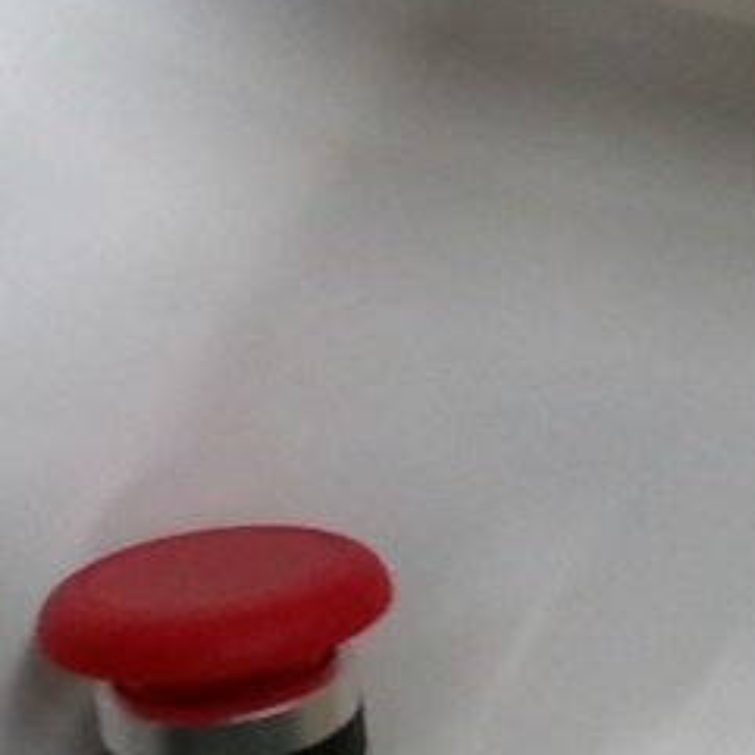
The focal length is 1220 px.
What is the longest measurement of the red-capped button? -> 1.4in.
